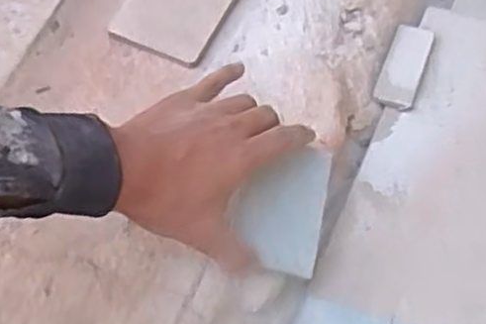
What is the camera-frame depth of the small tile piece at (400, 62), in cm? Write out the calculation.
Edges: (419, 26), (390, 108)
Actual size parallel to the image plane: about 7.5 cm
Size in pixels = sqrt((419 - 390)^2 + (108 - 26)^2) = 87 px
Focal length: about 730 px
Distance = focal length * actual size / size in pixels = 730 * 7.5 / 87 = 62.9 cm
